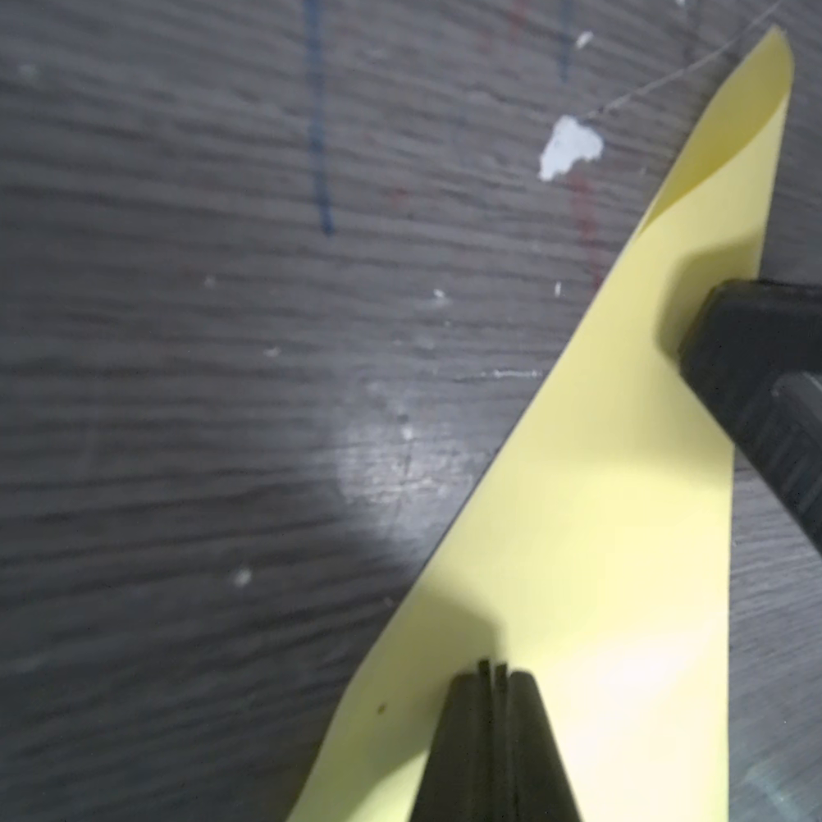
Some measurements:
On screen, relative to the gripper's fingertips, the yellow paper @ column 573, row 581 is higher.
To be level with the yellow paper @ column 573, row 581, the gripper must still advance 0.01 m.
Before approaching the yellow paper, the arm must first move 0.02 m to the right and 0.02 m up.
